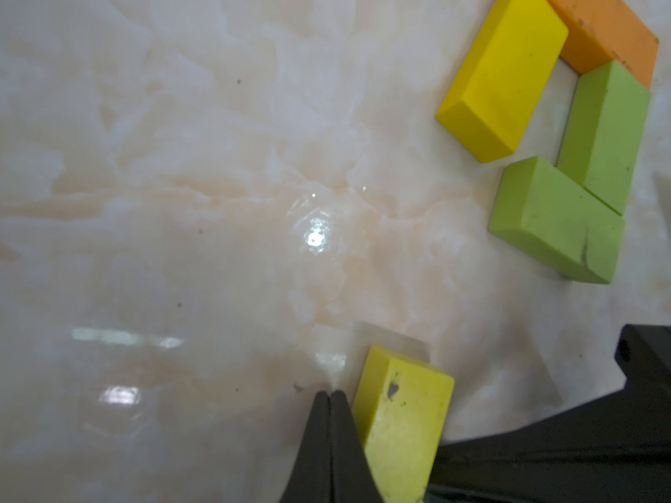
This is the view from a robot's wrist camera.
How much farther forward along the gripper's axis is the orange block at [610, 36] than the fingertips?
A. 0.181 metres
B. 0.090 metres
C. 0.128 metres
B. 0.090 metres
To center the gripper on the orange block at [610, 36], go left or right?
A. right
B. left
A. right
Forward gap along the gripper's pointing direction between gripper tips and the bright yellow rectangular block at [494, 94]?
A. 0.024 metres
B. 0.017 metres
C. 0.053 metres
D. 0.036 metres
C. 0.053 metres
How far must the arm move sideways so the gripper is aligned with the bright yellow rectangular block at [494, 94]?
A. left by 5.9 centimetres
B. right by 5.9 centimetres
B. right by 5.9 centimetres
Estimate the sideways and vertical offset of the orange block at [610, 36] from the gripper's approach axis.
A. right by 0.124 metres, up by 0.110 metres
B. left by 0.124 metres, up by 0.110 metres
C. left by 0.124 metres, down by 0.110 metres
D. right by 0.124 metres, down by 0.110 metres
A. right by 0.124 metres, up by 0.110 metres
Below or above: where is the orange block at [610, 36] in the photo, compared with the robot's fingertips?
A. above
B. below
A. above
